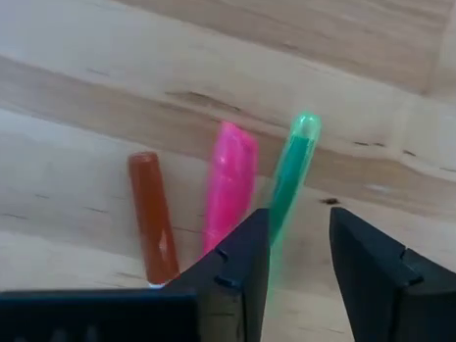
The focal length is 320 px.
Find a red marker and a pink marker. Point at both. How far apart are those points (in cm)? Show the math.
Red marker: pixel (153, 219), depth ≈ 11.1 cm
Pink marker: pixel (228, 185), depth ≈ 11.2 cm
Difference across the image ≈ 2.9 cm
Depth difference = 11.2 - 11.1 = 0.1 cm
Straight-line distance = √(difference across the image² + depth difference²) = √(2.9² + 0.1²) = 2.9 cm
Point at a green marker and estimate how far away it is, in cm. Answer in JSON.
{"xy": [289, 181], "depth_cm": 11.6}
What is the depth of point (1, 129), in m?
0.103
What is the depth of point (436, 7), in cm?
10.9
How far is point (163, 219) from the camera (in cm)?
11.2
